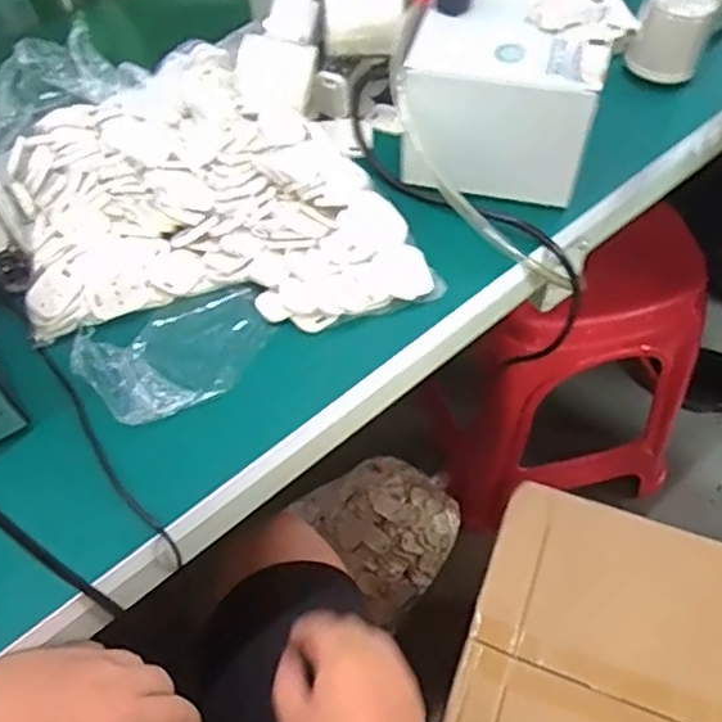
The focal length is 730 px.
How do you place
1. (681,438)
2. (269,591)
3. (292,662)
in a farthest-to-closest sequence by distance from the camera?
(681,438) → (269,591) → (292,662)

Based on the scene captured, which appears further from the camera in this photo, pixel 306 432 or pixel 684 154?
pixel 684 154

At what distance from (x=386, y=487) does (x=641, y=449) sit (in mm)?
369

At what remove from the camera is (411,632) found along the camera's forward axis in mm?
1006

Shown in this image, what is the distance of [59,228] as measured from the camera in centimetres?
51.2

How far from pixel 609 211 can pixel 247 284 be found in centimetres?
29.1

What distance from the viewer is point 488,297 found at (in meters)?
0.53

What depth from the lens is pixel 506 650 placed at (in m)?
0.67

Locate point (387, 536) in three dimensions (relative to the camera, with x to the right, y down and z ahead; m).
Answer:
(0.036, 0.249, 1.038)

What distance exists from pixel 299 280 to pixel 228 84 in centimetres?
19.0

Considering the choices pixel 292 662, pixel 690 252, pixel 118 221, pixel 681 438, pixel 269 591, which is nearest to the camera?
pixel 292 662

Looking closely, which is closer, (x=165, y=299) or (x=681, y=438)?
(x=165, y=299)

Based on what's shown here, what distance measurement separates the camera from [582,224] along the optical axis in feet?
1.89

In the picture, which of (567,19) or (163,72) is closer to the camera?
(567,19)

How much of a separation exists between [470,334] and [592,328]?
39.0cm

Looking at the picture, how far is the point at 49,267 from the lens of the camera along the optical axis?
19.88 inches

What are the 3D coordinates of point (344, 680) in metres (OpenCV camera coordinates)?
(-0.010, 0.199, 0.451)

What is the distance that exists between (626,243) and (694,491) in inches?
21.40

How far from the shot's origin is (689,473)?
1.20 m

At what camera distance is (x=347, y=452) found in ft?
3.75

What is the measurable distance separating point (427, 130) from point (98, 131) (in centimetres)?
25.5

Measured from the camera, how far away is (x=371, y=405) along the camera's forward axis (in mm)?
513

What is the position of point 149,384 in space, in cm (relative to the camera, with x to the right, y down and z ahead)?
(-13.9, 1.6, 47.3)
